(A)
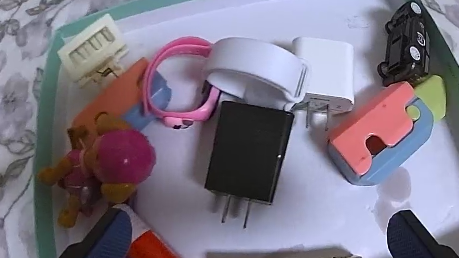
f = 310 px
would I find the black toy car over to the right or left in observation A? Right.
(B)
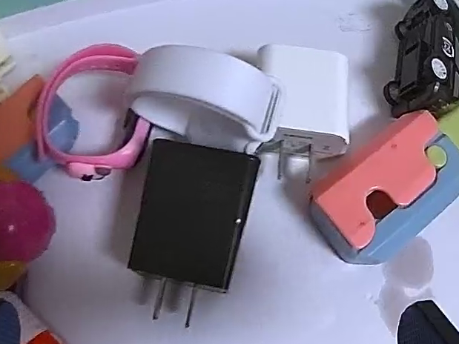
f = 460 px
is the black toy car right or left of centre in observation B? Right.
